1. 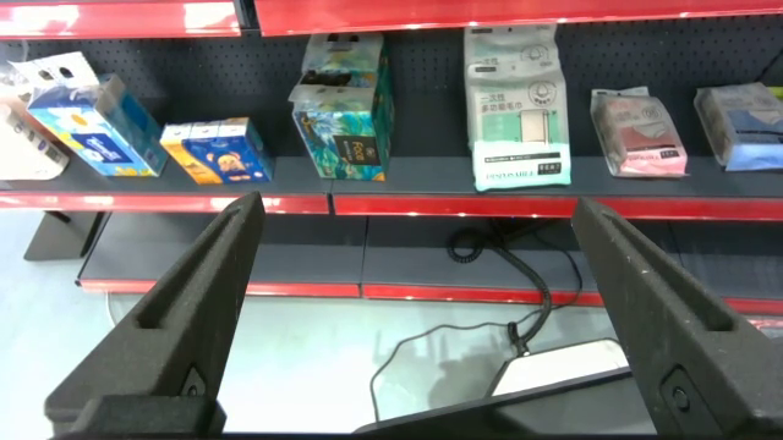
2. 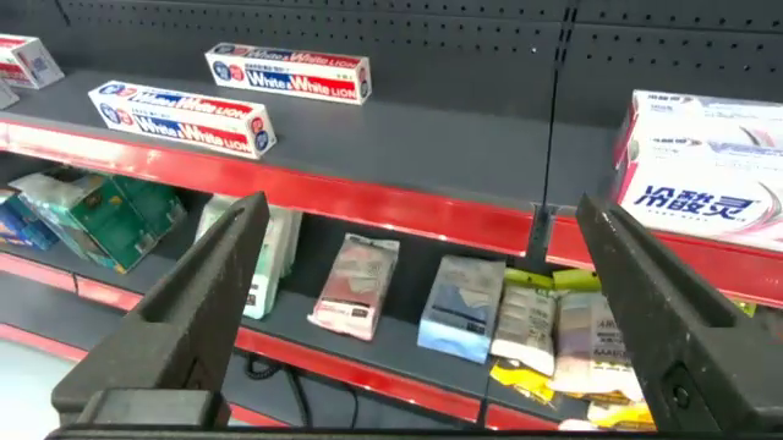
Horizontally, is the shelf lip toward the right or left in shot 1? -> left
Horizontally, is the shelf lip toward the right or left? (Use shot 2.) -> right
